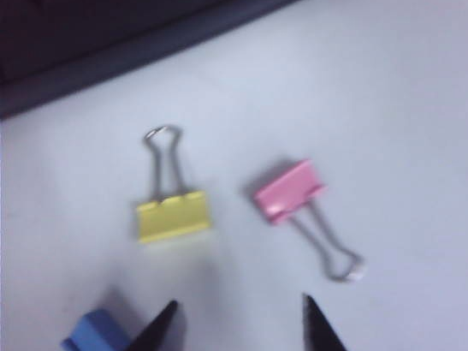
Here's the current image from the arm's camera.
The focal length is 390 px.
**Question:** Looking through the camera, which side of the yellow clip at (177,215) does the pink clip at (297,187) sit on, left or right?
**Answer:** Right.

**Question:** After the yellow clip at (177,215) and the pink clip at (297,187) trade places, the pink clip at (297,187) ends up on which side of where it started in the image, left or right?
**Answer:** Left.

